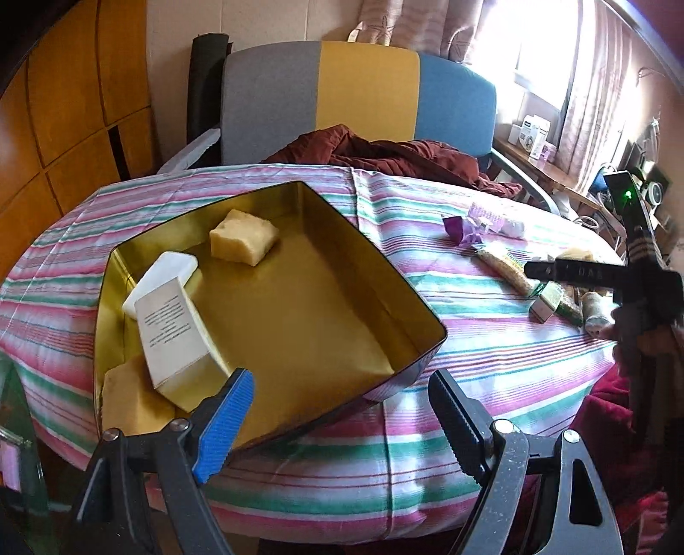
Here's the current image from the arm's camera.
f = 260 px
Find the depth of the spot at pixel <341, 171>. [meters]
0.465 m
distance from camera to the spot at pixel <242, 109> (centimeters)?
75.2 cm
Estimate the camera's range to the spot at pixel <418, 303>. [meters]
0.209 m
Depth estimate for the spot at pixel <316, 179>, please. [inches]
17.1 in
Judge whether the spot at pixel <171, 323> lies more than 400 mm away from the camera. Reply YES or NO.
NO
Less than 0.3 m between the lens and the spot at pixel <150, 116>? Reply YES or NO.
NO
